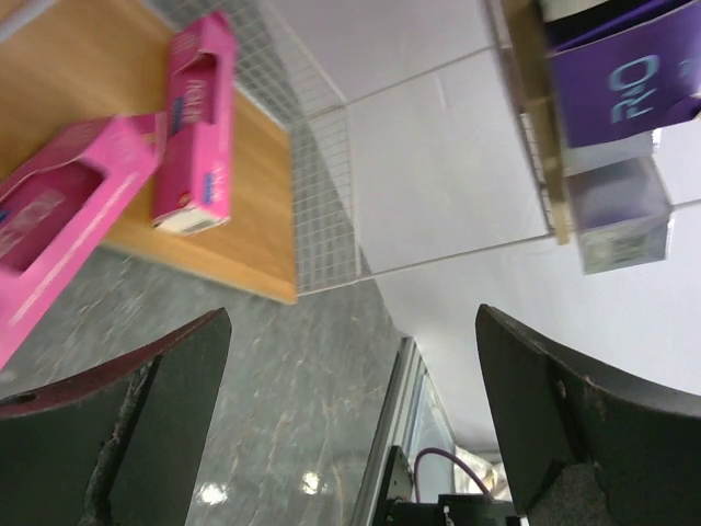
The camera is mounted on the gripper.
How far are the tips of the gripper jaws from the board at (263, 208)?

I'd put it at 0.268 meters.

